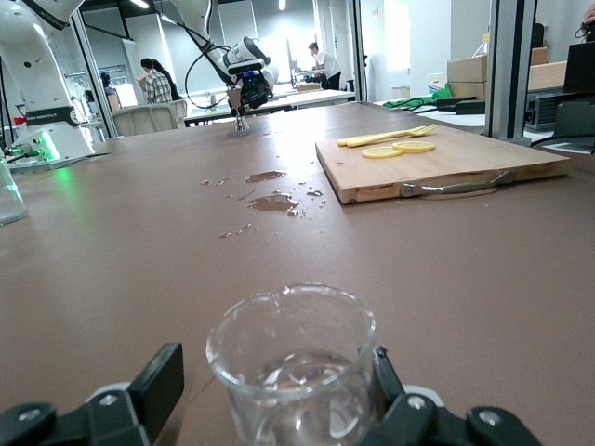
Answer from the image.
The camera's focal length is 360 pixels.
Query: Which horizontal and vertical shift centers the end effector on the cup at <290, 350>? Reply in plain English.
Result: Go 0.6 cm to the right and 0.0 cm up.
